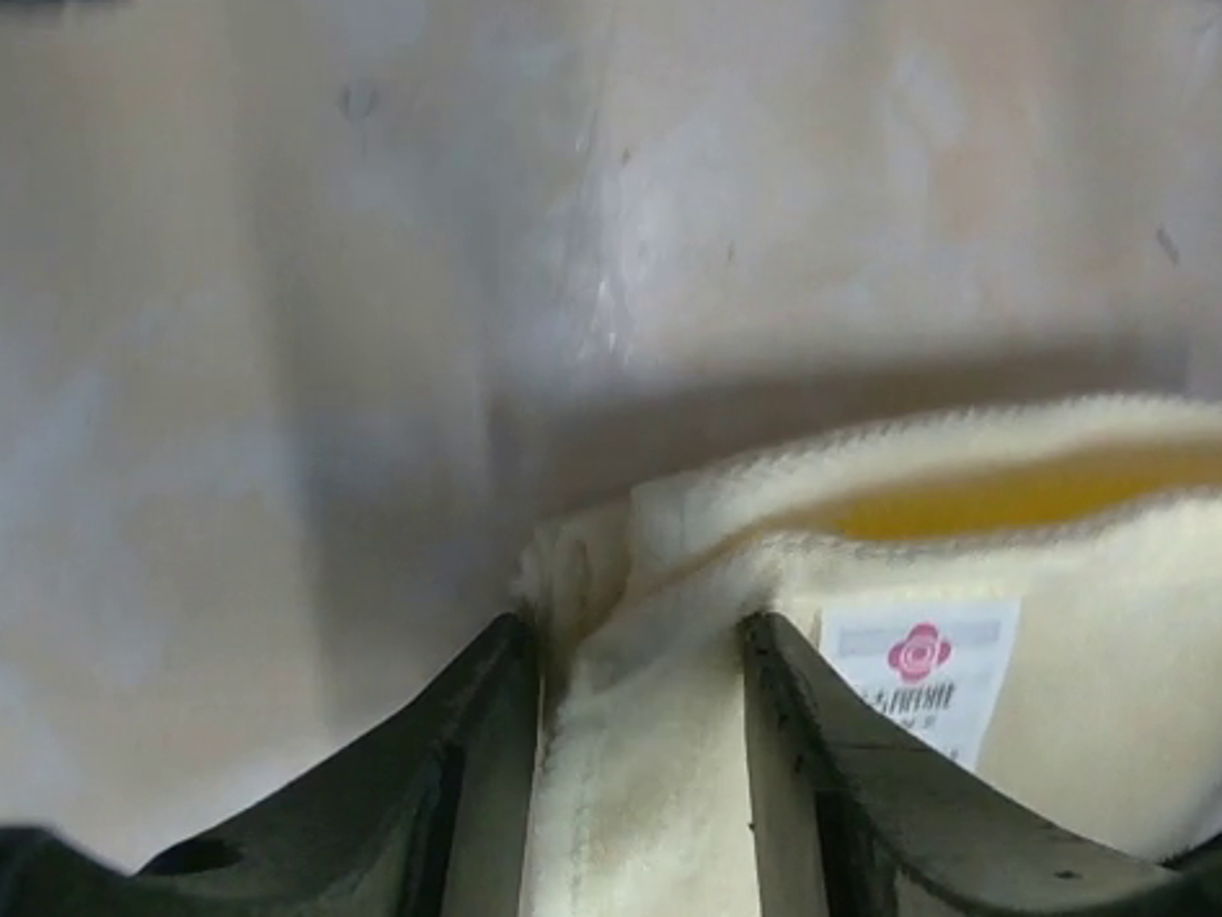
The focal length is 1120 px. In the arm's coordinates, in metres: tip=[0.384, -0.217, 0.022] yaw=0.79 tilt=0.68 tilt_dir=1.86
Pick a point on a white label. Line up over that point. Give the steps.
White label: at (918, 654)
Spot straight below the gripper: (635, 643)
Gap right in the image: about 0.042 m
Gap up in the image: about -0.007 m
Image right, in the arm's axes = (cos(yaw), sin(yaw)) = (cos(0.79), sin(0.79)) = (0.704, 0.710)
Image up, in the arm's axes = (-sin(yaw), cos(yaw)) = (-0.710, 0.704)
Move = gap right * image right + gap up * image up = 0.042 * (0.704, 0.710) + (-0.007) * (-0.710, 0.704) = (0.035, 0.025) m
Target = tip + move = (0.384, -0.217) + (0.035, 0.025) = (0.419, -0.192) m
Length of the move = sqrt(0.035^2 + 0.025^2) = 0.043 m
Already lined up (within 0.02 m)? 0.043 >= 0.02, so no
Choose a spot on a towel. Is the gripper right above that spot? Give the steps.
Towel: at (1039, 564)
Spot straight below the gripper: (635, 643)
Gap right in the image: about 0.063 m
Gap up in the image: about 0.005 m
Image right, in the arm's axes = (cos(yaw), sin(yaw)) = (cos(0.79), sin(0.79)) = (0.704, 0.710)
Image up, in the arm's axes = (-sin(yaw), cos(yaw)) = (-0.710, 0.704)
Move = gap right * image right + gap up * image up = 0.063 * (0.704, 0.710) + 0.005 * (-0.710, 0.704) = (0.041, 0.048) m
Target = tip + move = (0.384, -0.217) + (0.041, 0.048) = (0.425, -0.169) m
Length of the move = sqrt(0.041^2 + 0.048^2) = 0.063 m
Lined up (within 0.02 m)? 0.063 >= 0.02, so no
